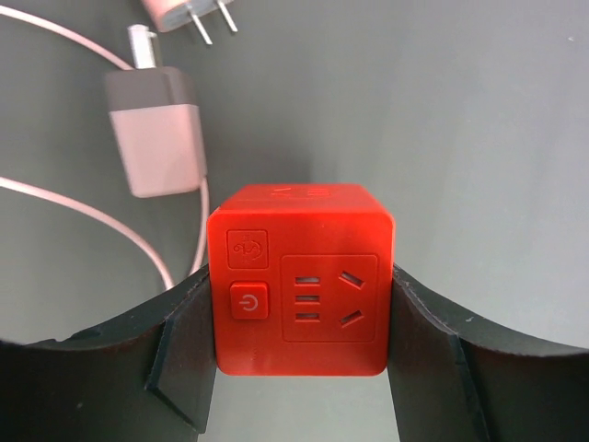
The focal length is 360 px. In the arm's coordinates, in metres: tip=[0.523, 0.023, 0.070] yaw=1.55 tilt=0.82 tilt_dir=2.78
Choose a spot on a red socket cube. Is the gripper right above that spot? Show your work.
Red socket cube: at (299, 281)
Where the gripper would land: (301, 267)
Offset right in the image ≈ -0.012 m
Offset up in the image ≈ 0.005 m (measured parallel to the ground, though from here the point appears below the landing spot)
Image right, in the arm's axes = (cos(yaw), sin(yaw)) = (cos(1.55), sin(1.55)) = (0.021, 1.000)
Image up, in the arm's axes = (-sin(yaw), cos(yaw)) = (-1.000, 0.021)
Move = offset right × image right + offset up × image up = -0.012 × (0.021, 1.000) + 0.005 × (-1.000, 0.021) = (-0.005, -0.012) m
Goal = tip + move = (0.523, 0.023) + (-0.005, -0.012) = (0.518, 0.011) m
Distance to move = √((-0.005)² + (-0.012)²) = 0.013 m
Lined up (within 0.02 m)? 0.013 < 0.02, so yes
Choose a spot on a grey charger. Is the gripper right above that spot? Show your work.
Grey charger: at (157, 133)
Where the gripper would land: (301, 267)
Offset right in the image ≈ -0.053 m
Offset up in the image ≈ 0.053 m
Image right, in the arm's axes = (cos(yaw), sin(yaw)) = (cos(1.55), sin(1.55)) = (0.021, 1.000)
Image up, in the arm's axes = (-sin(yaw), cos(yaw)) = (-1.000, 0.021)
Move = offset right × image right + offset up × image up = -0.053 × (0.021, 1.000) + 0.053 × (-1.000, 0.021) = (-0.054, -0.052) m
Goal = tip + move = (0.523, 0.023) + (-0.054, -0.052) = (0.469, -0.029) m
Distance to move = √((-0.054)² + (-0.052)²) = 0.075 m
Lined up (within 0.02 m)? 0.075 ≥ 0.02, so no
